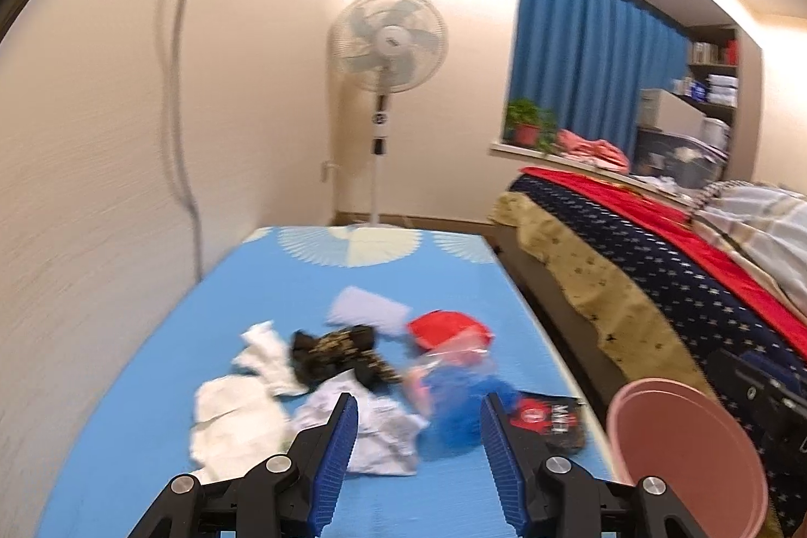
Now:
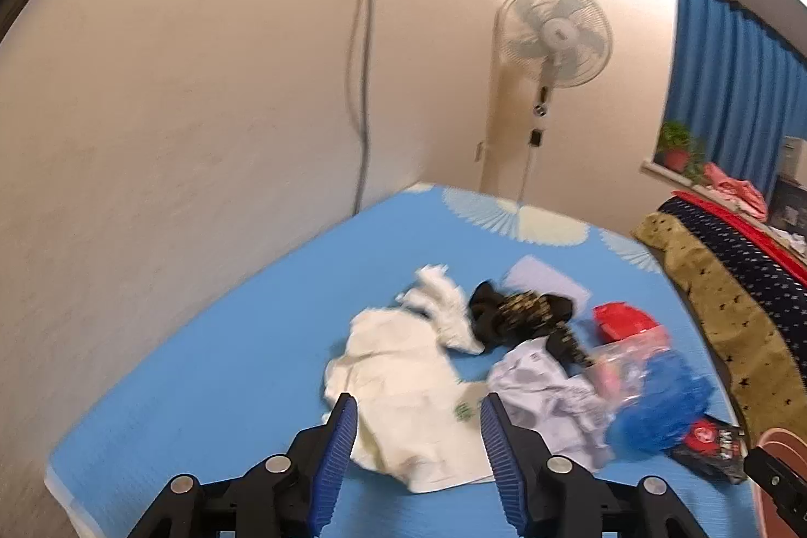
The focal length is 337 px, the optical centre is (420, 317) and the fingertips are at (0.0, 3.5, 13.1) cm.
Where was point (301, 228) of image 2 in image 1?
[153, 312]
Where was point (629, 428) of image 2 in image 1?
[441, 430]
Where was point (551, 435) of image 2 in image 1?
[358, 454]
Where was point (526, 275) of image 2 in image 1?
[346, 307]
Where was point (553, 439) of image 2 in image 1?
[359, 457]
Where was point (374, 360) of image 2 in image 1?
[220, 421]
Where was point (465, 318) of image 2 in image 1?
[287, 366]
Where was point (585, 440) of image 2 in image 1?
[392, 451]
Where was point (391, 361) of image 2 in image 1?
[233, 418]
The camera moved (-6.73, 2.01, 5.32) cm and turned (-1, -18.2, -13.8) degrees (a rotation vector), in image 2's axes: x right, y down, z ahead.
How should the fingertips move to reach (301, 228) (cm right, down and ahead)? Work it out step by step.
Match in image 1: (153, 312)
Lens distortion: too large to triangulate
Depth ≈ 32.7 cm
Right of the camera ≈ -12.4 cm
Down from the camera ≈ -9.3 cm
Offset = (right, down, depth) - fingertips = (-12.4, -9.3, 32.7) - (0.0, 3.5, 13.1) = (-12.4, -12.8, 19.6) cm
Between the fingers? no
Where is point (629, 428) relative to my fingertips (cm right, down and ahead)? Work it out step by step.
Match in image 1: (441, 430)
Lens distortion: too large to triangulate
Depth ≈ 18.0 cm
Right of the camera ≈ 13.6 cm
Down from the camera ≈ 7.3 cm
Offset = (right, down, depth) - fingertips = (13.6, 7.3, 18.0) - (0.0, 3.5, 13.1) = (13.6, 3.8, 4.9) cm
Between the fingers? no
